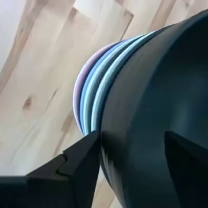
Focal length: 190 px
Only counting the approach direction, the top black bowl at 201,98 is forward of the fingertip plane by 70 mm.
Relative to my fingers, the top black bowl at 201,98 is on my right.
